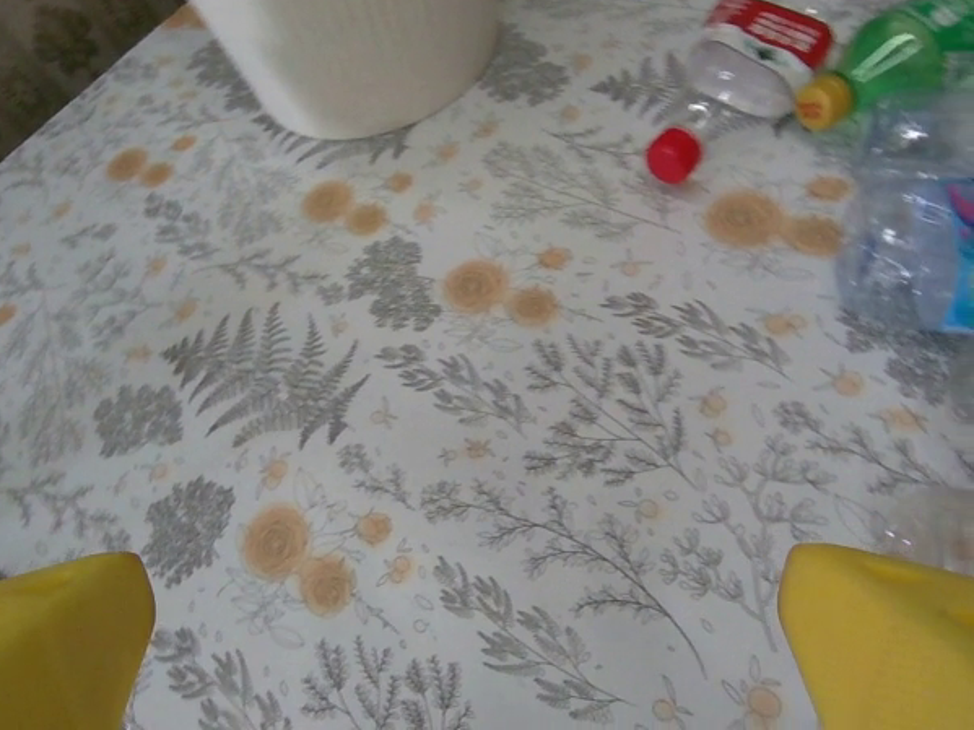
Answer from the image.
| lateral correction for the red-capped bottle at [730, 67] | Right. |
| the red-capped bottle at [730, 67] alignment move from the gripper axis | Right by 17.8 cm and up by 5.9 cm. |
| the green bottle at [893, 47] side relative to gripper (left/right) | Right. |
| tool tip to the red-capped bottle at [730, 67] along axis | 37.4 cm. |
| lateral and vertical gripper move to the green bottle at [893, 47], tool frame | Right by 25.9 cm and up by 7.1 cm. |
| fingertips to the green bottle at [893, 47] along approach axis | 33.7 cm. |
